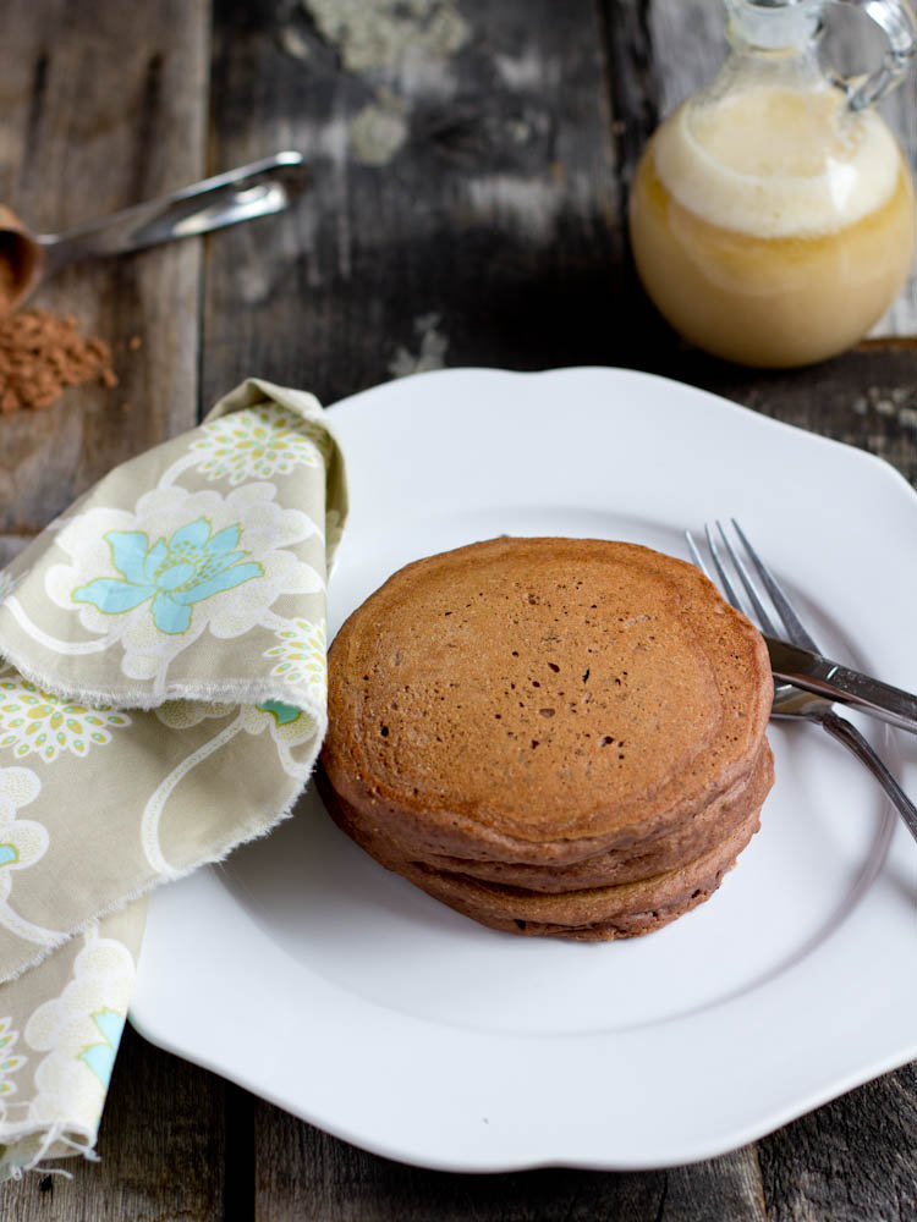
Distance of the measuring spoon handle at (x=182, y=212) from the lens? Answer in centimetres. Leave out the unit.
61.8
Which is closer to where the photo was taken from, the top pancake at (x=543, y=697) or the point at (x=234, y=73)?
top pancake at (x=543, y=697)
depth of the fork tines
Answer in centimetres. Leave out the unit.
48.2
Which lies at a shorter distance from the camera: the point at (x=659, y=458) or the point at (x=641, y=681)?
point at (x=641, y=681)
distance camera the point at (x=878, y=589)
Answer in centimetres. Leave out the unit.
47.6
